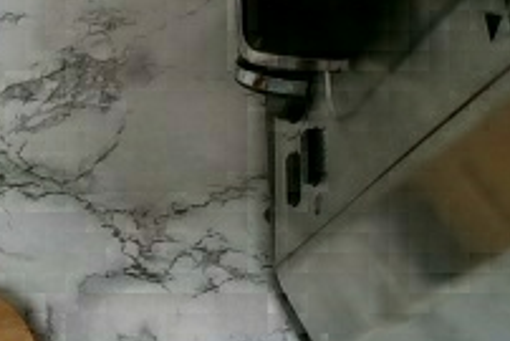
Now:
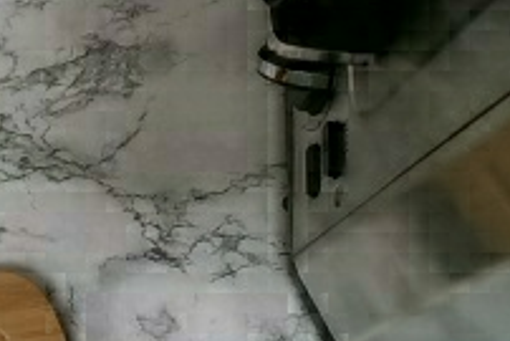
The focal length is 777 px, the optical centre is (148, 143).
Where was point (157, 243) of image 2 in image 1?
[137, 259]
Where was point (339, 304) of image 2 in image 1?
[322, 316]
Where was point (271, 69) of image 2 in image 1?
[249, 77]
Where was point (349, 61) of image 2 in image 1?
[325, 69]
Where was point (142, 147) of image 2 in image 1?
[120, 162]
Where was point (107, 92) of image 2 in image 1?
[84, 106]
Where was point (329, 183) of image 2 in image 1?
[309, 190]
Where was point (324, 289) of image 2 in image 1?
[306, 296]
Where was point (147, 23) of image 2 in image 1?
[124, 36]
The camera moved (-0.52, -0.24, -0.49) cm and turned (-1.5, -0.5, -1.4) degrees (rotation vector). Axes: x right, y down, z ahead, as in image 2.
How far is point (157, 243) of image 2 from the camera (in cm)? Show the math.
Match in image 1: (137, 259)
Lens distortion: small
Corrected for the turn = (137, 259) rotated by (1.5, 0.5, 1.4) degrees = (141, 238)
Parallax in x = 141 - 157 = -16 px
Pixels from centre = 141 - 148 = -7 px
Depth = (focal length × move right - pixels from centre × move ahead) / parallax = (777 × (-0.52) - (-7) × (-0.49)) / (-16) = (-404.04 - 3.43) / (-16) = -407.47 / (-16) = 25.5 cm
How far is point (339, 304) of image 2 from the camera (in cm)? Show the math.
Match in image 1: (322, 316)
Lens distortion: small
Corrected for the turn = (322, 316) rotated by (1.5, 0.5, 1.4) degrees = (324, 299)
Parallax in x = 324 - 339 = -15 px
Pixels from centre = 324 - 148 = 176 px
Depth = (focal length × move right - pixels from centre × move ahead) / parallax = (777 × (-0.52) - 176 × (-0.49)) / (-15) = (-404.04 - (-86.24)) / (-15) = -317.8 / (-15) = 21.2 cm
